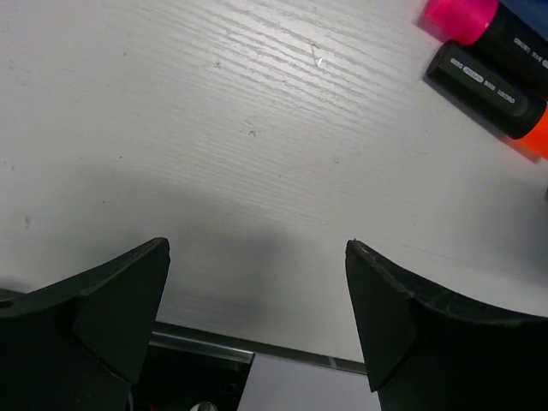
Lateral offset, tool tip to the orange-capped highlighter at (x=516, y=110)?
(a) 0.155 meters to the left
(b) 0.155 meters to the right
b
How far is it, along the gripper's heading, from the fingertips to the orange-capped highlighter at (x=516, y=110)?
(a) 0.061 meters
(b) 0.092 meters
b
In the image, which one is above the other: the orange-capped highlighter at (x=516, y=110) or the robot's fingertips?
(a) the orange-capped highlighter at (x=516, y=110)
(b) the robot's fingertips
a
